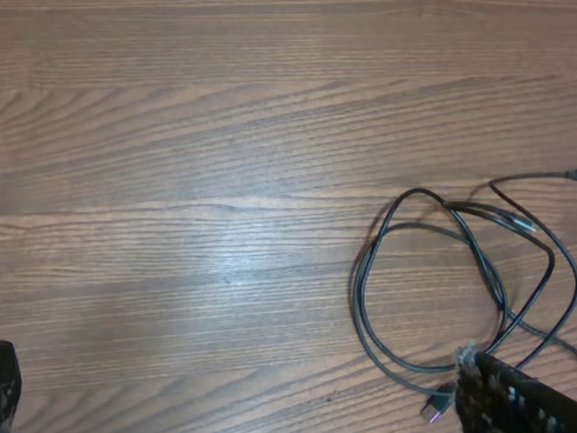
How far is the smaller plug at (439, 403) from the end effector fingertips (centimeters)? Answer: Roughly 41.5 cm
